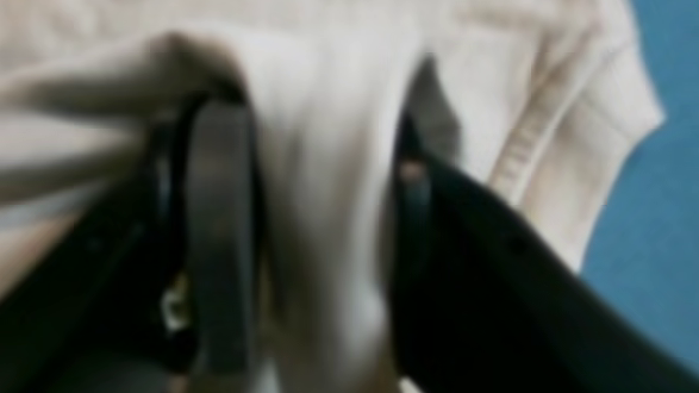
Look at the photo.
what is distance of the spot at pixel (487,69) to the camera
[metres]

It's roughly 0.172 metres from the lens.

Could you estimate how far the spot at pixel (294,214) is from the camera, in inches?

Estimated at 3.8 inches.

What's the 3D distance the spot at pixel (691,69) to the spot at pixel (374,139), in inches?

About 4.6 inches, straight-line.

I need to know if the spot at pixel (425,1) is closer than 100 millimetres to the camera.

no

